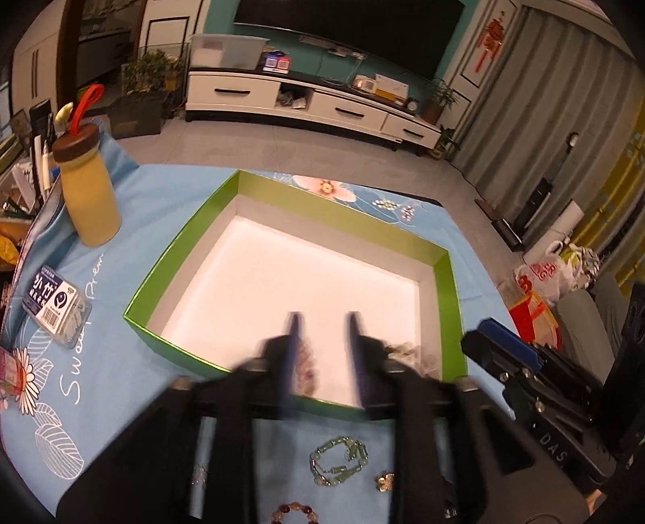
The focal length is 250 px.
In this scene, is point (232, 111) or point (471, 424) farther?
point (232, 111)

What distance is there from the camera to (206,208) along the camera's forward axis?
21.5 cm

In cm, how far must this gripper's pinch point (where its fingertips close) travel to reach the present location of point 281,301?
12.8

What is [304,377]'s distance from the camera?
0.20 m

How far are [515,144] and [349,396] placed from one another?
8.218ft

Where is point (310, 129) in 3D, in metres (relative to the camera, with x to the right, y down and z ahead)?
(-0.091, -0.929, 1.669)

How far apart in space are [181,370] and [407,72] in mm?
2330

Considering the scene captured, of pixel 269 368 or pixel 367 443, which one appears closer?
pixel 269 368

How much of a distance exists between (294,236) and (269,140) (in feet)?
4.32

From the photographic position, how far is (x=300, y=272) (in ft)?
0.93

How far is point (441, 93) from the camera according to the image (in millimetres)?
1729

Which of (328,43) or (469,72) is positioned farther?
(469,72)

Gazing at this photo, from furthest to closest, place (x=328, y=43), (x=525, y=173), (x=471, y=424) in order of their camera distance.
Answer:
1. (x=525, y=173)
2. (x=328, y=43)
3. (x=471, y=424)

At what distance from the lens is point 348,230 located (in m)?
0.29

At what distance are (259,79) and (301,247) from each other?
1.46 m

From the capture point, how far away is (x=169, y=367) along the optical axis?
0.564ft

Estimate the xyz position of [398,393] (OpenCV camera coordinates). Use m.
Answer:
(0.026, 0.046, 0.071)

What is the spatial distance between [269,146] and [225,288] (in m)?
1.32

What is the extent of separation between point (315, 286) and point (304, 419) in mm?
145

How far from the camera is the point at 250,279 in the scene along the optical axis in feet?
0.84

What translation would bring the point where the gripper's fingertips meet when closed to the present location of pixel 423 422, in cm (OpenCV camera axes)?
(2.9, 1.3, -7.5)

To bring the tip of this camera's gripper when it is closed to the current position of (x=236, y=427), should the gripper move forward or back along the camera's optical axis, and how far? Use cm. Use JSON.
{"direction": "back", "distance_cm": 7.7}

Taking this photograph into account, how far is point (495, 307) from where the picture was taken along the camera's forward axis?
35.7cm

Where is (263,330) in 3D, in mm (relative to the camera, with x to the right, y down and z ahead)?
(-57, 72, 224)

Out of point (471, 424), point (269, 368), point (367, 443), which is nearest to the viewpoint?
point (471, 424)

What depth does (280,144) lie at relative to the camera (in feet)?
4.61

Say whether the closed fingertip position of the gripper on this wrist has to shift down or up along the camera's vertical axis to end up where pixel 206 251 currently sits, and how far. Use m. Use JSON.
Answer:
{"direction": "up", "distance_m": 0.039}
